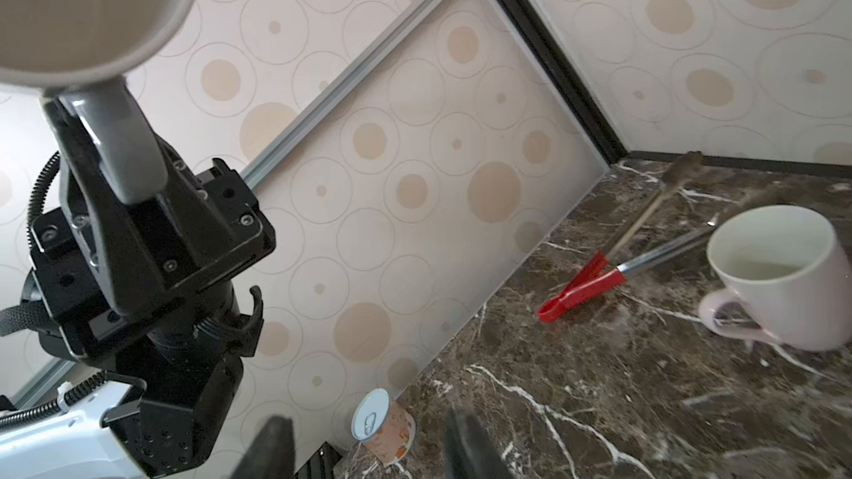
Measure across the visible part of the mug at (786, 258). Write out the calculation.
Physical size ≈ 11.4 cm
Edge pixels: (774, 343), (794, 205)
Apparent size = √((794 - 774)² + (343 - 205)²) = 139 px
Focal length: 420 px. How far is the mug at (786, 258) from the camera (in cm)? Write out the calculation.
Distance from the camera = focal length · physical size / apparent size = 420 · 11.4 / 139 = 34.4 cm
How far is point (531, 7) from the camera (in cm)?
71.6
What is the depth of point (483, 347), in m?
0.648
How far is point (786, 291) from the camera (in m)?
0.328
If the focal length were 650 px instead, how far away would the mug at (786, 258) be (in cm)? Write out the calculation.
Distance from the camera = focal length · physical size / apparent size = 650 · 11.4 / 139 = 53.3 cm
